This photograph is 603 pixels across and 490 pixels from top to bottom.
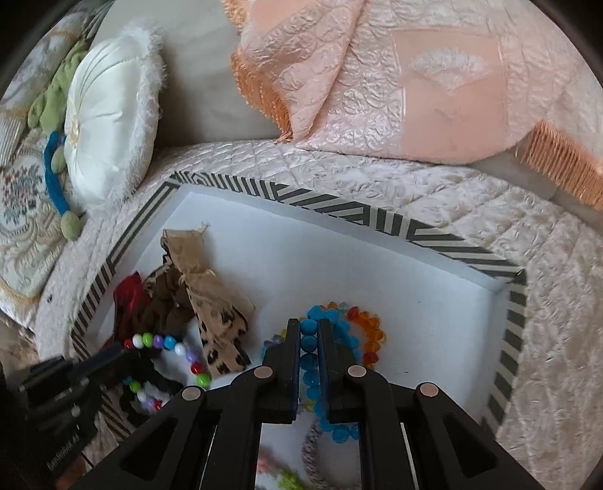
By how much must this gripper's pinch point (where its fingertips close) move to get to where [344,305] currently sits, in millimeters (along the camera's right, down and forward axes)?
(25, -13, 15)

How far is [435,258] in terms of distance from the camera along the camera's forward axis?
133 millimetres

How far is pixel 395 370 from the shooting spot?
11.8 centimetres

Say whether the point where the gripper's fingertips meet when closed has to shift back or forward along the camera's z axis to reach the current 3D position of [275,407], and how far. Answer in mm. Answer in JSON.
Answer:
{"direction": "back", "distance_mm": 65}

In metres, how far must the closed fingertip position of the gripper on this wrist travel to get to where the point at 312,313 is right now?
0.012

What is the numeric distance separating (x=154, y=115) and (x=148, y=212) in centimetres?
16.2

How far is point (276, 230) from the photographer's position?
0.185 m

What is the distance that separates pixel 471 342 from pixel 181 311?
0.191 m

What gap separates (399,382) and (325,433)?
0.051 metres

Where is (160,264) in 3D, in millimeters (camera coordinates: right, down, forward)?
(-143, -4, 202)

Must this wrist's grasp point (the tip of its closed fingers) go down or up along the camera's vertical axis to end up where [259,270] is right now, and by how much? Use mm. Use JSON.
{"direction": "up", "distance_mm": 35}

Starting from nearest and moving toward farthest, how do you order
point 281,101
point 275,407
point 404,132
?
point 275,407 → point 404,132 → point 281,101

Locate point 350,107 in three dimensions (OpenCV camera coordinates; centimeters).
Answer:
(4.8, -16.5, 19.5)

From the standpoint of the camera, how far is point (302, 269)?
0.163m

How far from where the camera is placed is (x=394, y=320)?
132mm

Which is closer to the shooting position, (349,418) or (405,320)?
(349,418)

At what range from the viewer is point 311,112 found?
0.700 ft

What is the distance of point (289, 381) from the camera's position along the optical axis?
0.074 meters

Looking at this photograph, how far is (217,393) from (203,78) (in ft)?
1.299

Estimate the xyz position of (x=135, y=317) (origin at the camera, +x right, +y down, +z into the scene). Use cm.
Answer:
(-13.8, 4.1, 15.2)

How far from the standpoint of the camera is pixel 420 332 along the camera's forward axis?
0.125m

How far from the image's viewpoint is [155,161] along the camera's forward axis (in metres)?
0.357

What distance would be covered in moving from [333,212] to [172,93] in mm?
375

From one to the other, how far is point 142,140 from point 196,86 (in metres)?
0.126

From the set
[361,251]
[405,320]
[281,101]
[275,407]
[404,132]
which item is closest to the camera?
[275,407]

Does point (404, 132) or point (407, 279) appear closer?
point (407, 279)

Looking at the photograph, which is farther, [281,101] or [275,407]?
[281,101]
